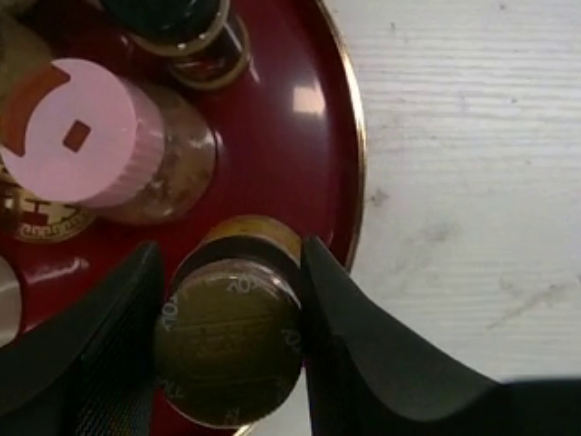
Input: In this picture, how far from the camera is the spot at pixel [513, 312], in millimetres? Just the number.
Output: 323
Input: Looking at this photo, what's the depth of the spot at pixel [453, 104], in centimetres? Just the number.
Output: 32.5
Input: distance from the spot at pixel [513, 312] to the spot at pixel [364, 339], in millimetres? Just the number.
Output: 248
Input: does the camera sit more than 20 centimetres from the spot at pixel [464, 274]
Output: yes
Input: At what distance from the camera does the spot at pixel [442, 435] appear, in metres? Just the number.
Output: 0.045
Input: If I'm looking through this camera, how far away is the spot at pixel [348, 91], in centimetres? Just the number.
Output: 30.2
